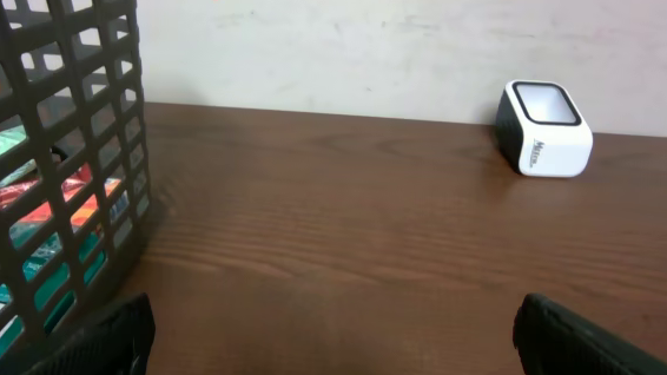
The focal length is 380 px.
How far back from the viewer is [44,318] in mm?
209

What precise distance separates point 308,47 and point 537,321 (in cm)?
53.7

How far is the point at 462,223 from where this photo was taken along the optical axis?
1.300 ft

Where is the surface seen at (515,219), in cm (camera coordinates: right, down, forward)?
(19.2, 3.4, 40.5)

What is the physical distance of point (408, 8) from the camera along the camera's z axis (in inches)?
20.72

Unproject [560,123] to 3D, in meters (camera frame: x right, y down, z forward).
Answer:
(0.279, -0.079, 0.467)

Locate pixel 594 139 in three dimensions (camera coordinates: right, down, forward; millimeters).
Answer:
(400, -74, 583)

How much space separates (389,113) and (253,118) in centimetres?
21.3

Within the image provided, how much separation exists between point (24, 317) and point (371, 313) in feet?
0.707

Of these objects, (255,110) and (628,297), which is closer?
(628,297)

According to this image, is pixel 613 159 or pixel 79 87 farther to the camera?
pixel 613 159

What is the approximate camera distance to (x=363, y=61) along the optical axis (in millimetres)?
568

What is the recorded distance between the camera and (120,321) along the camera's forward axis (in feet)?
0.282

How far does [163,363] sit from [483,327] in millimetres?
230

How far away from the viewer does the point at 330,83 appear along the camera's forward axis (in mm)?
587

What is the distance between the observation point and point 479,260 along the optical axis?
352 mm

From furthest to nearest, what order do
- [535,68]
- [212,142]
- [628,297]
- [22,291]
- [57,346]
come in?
[535,68]
[212,142]
[628,297]
[22,291]
[57,346]

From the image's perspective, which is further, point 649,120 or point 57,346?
point 649,120

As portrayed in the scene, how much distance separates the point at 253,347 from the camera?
268 mm

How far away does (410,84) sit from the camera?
582 mm

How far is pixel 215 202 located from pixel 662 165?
59.4 centimetres

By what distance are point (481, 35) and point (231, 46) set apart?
1.196 ft

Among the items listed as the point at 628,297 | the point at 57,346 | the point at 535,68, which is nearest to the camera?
the point at 57,346
